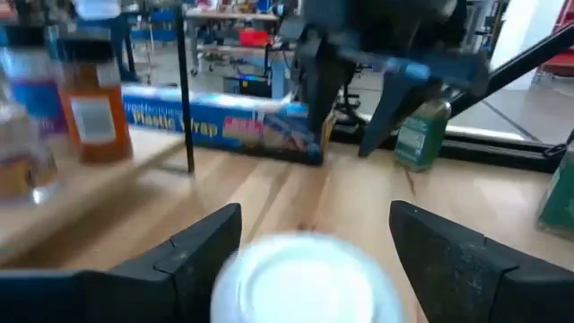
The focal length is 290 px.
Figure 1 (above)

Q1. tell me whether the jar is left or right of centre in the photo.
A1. left

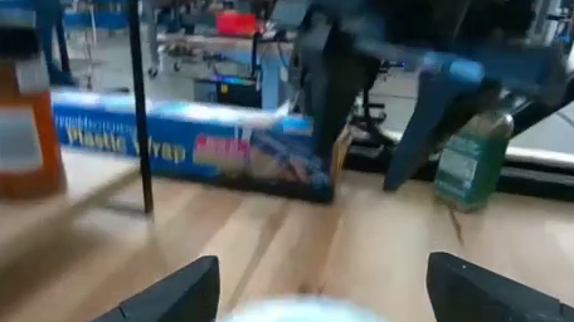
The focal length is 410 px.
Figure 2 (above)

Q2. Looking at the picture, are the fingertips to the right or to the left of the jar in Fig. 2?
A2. right

